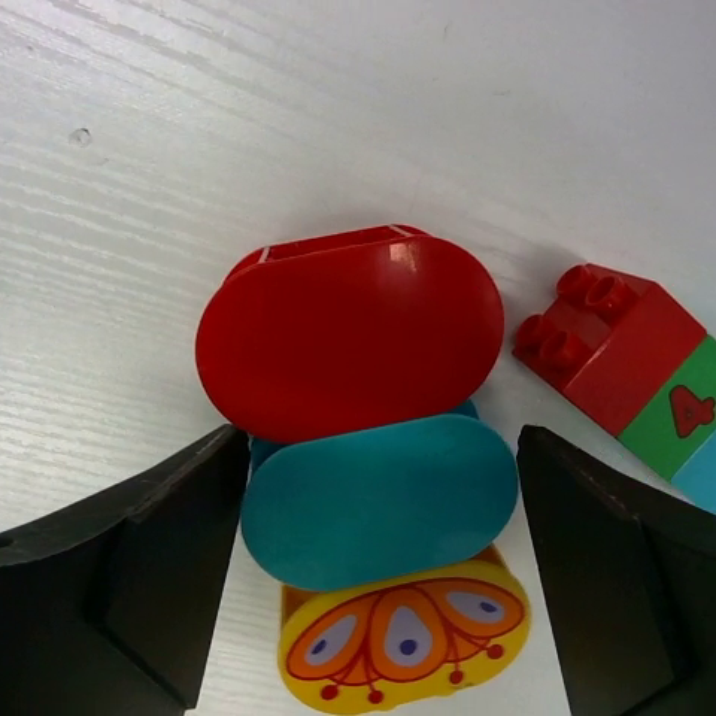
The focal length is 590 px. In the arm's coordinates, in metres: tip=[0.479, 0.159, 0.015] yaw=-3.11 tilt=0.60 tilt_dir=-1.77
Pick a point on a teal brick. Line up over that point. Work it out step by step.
Teal brick: pixel (378, 522)
Going straight down, the gripper lands at: (380, 437)
Error right in the picture ≈ -0.003 m
Error up in the picture ≈ -0.010 m
Picture right, in the arm's axes = (cos(yaw), sin(yaw)) = (cos(-3.11), sin(-3.11)) = (-1.000, -0.032)
Picture up, in the arm's axes = (-sin(yaw), cos(yaw)) = (0.032, -1.000)
Move = error right · picture right + error up · picture up = -0.003 · (-1.000, -0.032) + (-0.010) · (0.032, -1.000) = (0.003, 0.010) m
Goal = tip + move = (0.479, 0.159) + (0.003, 0.010) = (0.482, 0.169) m
Distance to move = √(0.003² + 0.010²) = 0.010 m
Lined up to begin with (within 0.02 m)? 0.010 < 0.02, so yes
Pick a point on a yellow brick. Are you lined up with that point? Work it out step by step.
Yellow brick: pixel (400, 642)
Going straight down, the gripper lands at: (380, 437)
Error right in the picture ≈ 0.002 m
Error up in the picture ≈ -0.044 m
Picture right, in the arm's axes = (cos(yaw), sin(yaw)) = (cos(-3.11), sin(-3.11)) = (-1.000, -0.032)
Picture up, in the arm's axes = (-sin(yaw), cos(yaw)) = (0.032, -1.000)
Move = error right · picture right + error up · picture up = 0.002 · (-1.000, -0.032) + (-0.044) · (0.032, -1.000) = (-0.003, 0.044) m
Goal = tip + move = (0.479, 0.159) + (-0.003, 0.044) = (0.476, 0.203) m
Distance to move = √((-0.003)² + 0.044²) = 0.044 m
Lined up (within 0.02 m)? 0.044 ≥ 0.02, so no
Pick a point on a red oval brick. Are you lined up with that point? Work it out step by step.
Red oval brick: pixel (348, 328)
Going straight down, the gripper lands at: (380, 437)
Error right in the picture ≈ -0.009 m
Error up in the picture ≈ 0.034 m
Picture right, in the arm's axes = (cos(yaw), sin(yaw)) = (cos(-3.11), sin(-3.11)) = (-1.000, -0.032)
Picture up, in the arm's axes = (-sin(yaw), cos(yaw)) = (0.032, -1.000)
Move = error right · picture right + error up · picture up = -0.009 · (-1.000, -0.032) + 0.034 · (0.032, -1.000) = (0.010, -0.034) m
Goal = tip + move = (0.479, 0.159) + (0.010, -0.034) = (0.489, 0.125) m
Distance to move = √(0.010² + (-0.034)²) = 0.035 m
Lined up (within 0.02 m)? 0.035 ≥ 0.02, so no
